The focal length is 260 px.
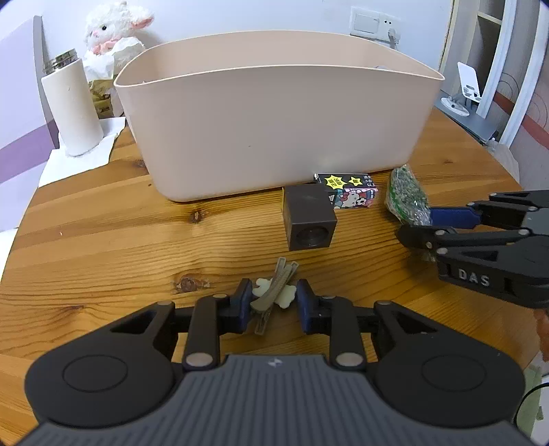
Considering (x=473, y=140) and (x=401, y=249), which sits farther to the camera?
(x=473, y=140)

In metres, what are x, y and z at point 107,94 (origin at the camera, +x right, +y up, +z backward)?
(-0.272, 0.210, -0.307)

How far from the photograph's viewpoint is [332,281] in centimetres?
17.7

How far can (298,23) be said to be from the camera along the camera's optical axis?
19.29 inches

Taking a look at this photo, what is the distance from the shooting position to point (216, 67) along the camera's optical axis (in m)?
0.286

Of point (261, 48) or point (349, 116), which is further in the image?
point (261, 48)

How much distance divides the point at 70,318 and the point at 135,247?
0.280 feet

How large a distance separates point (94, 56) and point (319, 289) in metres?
0.552

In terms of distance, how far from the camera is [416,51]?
1.953 ft

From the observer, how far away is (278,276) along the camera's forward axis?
16.5cm

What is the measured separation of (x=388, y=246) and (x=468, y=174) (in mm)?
208

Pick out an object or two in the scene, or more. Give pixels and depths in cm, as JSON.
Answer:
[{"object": "beige tub", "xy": [275, 130], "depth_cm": 17.3}, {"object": "desk", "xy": [103, 219], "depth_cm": 20.8}, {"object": "hair clip", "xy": [273, 291], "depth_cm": 15.7}, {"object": "small printed box", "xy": [353, 192], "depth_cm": 20.5}, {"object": "dark cube", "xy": [309, 219], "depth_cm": 17.3}]

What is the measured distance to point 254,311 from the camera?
0.155m

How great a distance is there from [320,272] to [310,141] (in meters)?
0.099

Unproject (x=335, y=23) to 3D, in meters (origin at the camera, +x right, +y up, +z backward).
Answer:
(0.153, 0.523, -0.503)

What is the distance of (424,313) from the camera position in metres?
0.159

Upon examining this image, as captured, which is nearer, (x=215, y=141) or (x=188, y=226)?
(x=215, y=141)

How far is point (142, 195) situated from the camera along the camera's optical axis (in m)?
0.229
